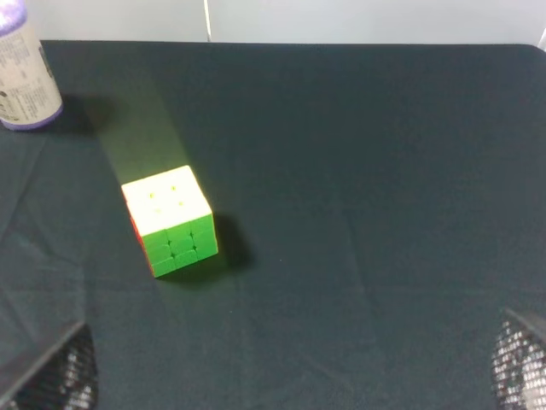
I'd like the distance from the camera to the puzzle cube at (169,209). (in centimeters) 39.6 centimeters
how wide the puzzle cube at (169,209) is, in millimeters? 56 millimeters
